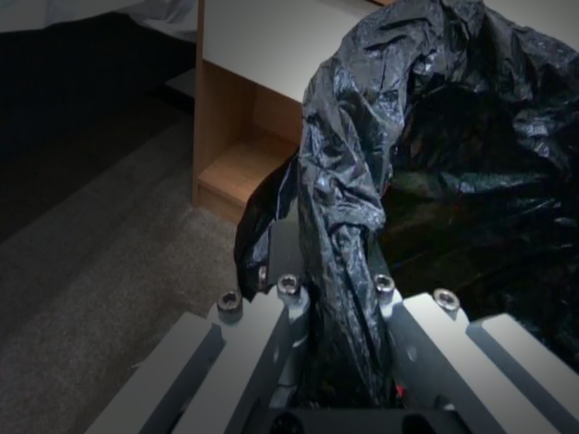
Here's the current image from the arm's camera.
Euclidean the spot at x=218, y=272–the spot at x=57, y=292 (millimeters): 277
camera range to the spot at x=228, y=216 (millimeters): 710
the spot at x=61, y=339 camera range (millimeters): 460
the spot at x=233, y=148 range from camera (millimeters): 793
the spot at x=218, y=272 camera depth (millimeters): 613
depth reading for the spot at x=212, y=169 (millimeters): 710
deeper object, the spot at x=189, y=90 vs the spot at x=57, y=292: spot at x=189, y=90
